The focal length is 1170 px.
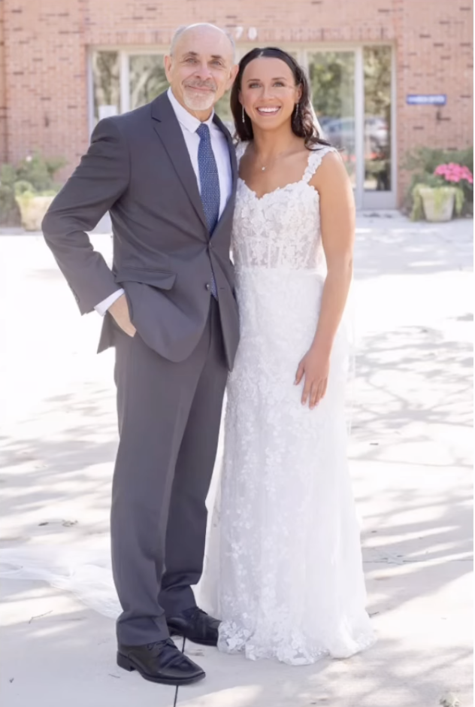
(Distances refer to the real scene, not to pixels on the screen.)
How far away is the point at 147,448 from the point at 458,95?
20.4m

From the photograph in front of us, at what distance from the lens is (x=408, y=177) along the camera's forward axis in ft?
76.1

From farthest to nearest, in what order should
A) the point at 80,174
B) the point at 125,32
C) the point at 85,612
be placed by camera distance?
1. the point at 125,32
2. the point at 85,612
3. the point at 80,174

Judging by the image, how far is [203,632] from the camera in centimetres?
403

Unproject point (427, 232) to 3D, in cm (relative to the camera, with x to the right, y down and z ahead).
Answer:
(304, -193, 1877)

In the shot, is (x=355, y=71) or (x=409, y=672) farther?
(x=355, y=71)

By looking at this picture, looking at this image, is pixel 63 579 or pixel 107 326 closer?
pixel 107 326

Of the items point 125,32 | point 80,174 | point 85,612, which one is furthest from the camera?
point 125,32

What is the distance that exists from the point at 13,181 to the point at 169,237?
60.4ft

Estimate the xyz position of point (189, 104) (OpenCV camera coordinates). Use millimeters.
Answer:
(-153, -785, 3686)

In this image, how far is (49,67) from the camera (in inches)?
906

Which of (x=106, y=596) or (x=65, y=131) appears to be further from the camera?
(x=65, y=131)

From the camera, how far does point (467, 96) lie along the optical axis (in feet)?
75.1

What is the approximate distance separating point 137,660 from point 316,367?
3.67ft

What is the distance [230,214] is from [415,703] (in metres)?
1.62

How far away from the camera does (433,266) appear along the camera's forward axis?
14648mm

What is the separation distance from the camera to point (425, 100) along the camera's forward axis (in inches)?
902

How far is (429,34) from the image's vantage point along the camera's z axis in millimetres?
22828

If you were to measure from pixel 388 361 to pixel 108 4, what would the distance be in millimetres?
15578

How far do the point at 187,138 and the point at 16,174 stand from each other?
61.9ft

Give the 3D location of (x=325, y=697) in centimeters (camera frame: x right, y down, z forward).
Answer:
(27, 106, 360)

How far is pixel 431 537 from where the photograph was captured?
17.0 feet

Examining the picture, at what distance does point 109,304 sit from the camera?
361 cm
